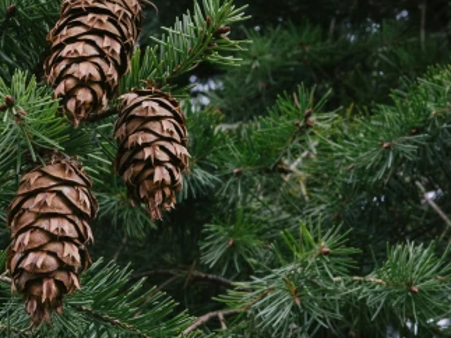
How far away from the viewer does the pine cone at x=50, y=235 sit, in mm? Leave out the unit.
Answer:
700
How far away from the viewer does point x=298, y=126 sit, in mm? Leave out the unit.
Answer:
1055
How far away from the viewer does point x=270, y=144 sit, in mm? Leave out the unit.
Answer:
1075
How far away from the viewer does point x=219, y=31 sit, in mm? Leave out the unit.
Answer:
771
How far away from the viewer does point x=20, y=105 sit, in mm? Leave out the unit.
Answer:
700
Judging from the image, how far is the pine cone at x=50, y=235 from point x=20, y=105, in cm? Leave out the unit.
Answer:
6
